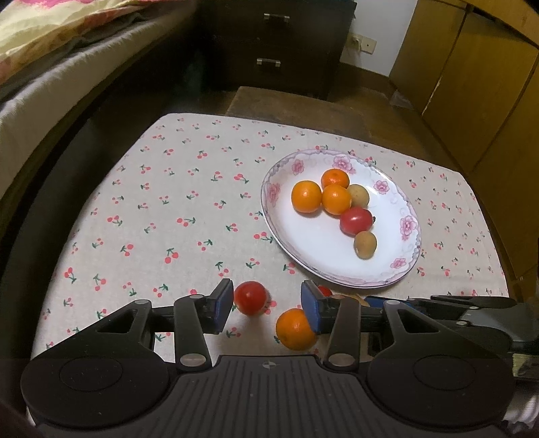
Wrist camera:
What's the grasp width for the orange at 306,192? A rough figure will do.
Answer:
3 centimetres.
Find the real distance, not the image one, between the cherry-print cloth at 172,221 and the white floral plate at 313,239.
A. 4 centimetres
B. 2 centimetres
C. 8 centimetres
D. 15 centimetres
Answer:
D. 15 centimetres
